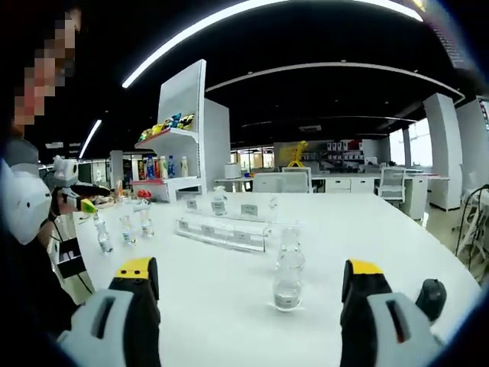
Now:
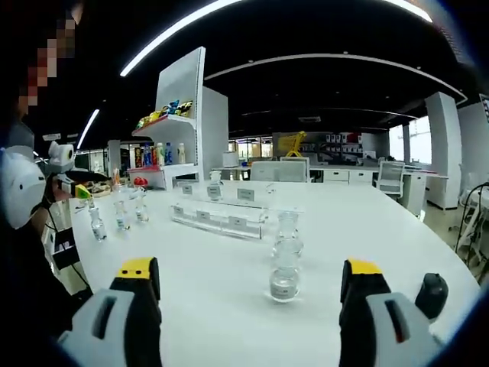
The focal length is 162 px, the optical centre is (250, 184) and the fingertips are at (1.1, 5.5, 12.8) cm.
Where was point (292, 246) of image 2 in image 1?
[295, 260]
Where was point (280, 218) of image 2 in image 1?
[283, 233]
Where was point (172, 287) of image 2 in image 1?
[175, 300]
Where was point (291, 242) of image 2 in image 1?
[294, 256]
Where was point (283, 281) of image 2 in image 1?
[286, 292]
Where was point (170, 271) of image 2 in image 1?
[173, 284]
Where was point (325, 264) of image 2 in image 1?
[327, 275]
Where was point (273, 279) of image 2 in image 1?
[276, 290]
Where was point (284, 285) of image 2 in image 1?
[288, 296]
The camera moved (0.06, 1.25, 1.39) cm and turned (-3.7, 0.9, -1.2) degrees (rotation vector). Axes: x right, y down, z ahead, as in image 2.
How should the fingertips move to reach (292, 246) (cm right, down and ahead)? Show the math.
In image 1: (295, 260)
Lens distortion: too large to triangulate
Depth ≈ 17.7 cm
Right of the camera ≈ 4.9 cm
Down from the camera ≈ 7.4 cm
Offset = (right, down, depth) - fingertips = (4.9, 7.4, 17.7) - (1.1, 5.5, 12.8) = (3.8, 1.9, 4.9) cm
Between the fingers? no
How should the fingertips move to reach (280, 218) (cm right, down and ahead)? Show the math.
In image 1: (283, 233)
Lens distortion: small
Corrected for the turn = (283, 233) rotated by (3.7, -0.9, 1.2) degrees = (279, 222)
Parallax in y = 222 - 218 = 4 px, too small to triangulate
Depth ≈ 28.7 cm
Right of the camera ≈ 5.4 cm
Down from the camera ≈ 6.3 cm
Offset = (right, down, depth) - fingertips = (5.4, 6.3, 28.7) - (1.1, 5.5, 12.8) = (4.3, 0.8, 15.9) cm
Between the fingers? no
